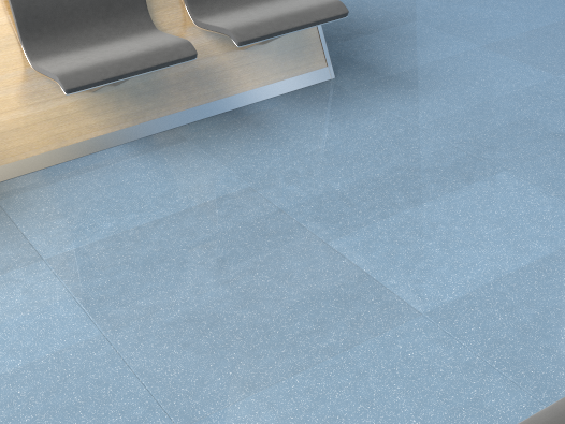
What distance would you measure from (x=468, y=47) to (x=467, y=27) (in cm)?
28

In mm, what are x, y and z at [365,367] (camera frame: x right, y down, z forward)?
(214, 400, 2425)

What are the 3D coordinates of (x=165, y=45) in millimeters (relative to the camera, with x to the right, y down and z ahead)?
(-410, -591, 3471)

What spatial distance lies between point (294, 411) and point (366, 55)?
2408 mm

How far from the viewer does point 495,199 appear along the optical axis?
10.2 feet

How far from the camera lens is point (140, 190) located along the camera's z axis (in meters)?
3.41

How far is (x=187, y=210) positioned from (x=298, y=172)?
0.43 m

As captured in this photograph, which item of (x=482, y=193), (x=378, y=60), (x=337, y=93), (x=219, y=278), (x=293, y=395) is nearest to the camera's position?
(x=293, y=395)

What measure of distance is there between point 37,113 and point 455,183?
1.56m

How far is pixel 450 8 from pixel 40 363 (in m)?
3.06

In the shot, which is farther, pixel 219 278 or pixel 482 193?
pixel 482 193

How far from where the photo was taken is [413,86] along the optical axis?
4.00 metres

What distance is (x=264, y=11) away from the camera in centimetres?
376

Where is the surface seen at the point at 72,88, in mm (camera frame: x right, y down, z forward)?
(-695, -410, 3275)

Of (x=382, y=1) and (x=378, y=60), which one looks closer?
(x=378, y=60)

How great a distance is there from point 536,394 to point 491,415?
137 mm

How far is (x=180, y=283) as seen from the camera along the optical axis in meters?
2.86

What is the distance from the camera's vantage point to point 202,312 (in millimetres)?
2718

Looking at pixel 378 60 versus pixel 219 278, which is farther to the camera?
pixel 378 60

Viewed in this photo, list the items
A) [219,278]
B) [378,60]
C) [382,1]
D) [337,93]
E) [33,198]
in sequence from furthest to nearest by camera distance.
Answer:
[382,1] > [378,60] > [337,93] > [33,198] > [219,278]

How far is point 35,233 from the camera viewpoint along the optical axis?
322cm

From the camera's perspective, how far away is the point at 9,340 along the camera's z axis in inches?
106

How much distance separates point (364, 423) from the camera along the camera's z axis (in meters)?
2.24
